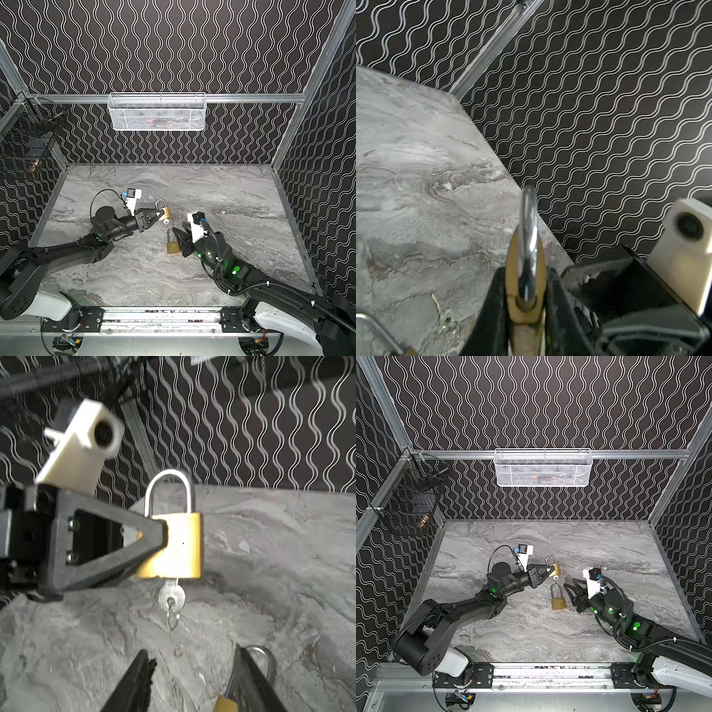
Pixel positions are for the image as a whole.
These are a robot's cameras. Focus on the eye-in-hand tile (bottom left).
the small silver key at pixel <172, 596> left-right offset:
1.1 cm left
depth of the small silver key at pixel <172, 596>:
13.9 cm
